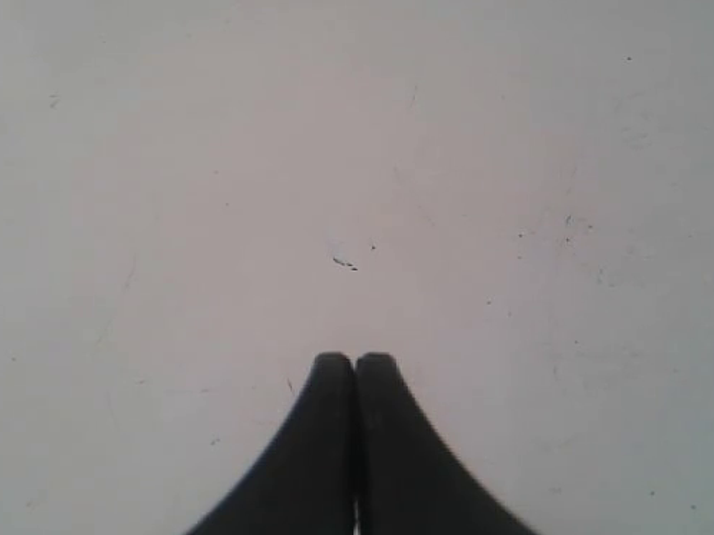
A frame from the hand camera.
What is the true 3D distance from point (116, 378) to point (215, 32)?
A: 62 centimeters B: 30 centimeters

B

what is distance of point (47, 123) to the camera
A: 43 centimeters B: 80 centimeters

A

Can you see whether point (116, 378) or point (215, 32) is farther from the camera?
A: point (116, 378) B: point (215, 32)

B

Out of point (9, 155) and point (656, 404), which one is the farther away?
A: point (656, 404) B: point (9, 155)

B

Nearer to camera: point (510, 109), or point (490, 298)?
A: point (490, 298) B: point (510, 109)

A

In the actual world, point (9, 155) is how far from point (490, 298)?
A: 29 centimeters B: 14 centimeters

A

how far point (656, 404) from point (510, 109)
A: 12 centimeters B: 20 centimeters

B

